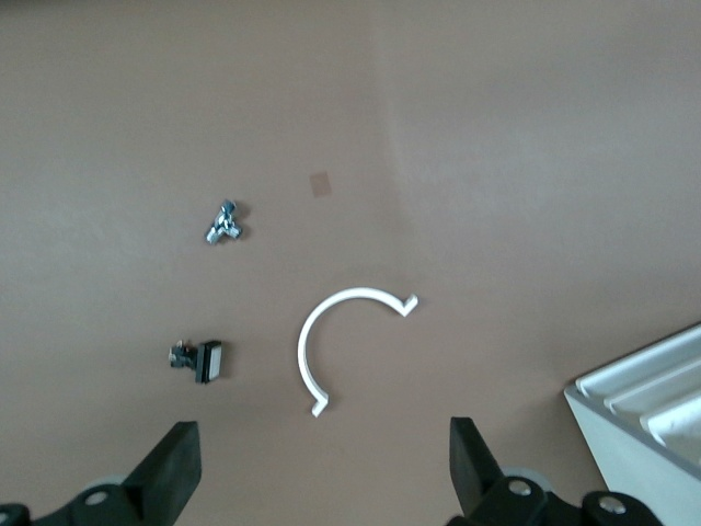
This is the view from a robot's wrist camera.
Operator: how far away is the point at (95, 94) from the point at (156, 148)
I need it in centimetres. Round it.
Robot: 10 cm
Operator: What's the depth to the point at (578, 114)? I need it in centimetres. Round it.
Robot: 55 cm
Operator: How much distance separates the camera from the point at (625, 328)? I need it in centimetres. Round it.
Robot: 56 cm
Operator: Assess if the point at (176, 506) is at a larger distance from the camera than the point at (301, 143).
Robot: no
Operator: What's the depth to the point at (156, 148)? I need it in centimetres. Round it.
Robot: 55 cm
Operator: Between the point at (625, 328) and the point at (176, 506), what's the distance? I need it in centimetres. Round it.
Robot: 59 cm
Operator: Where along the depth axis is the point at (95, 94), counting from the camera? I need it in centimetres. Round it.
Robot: 54 cm
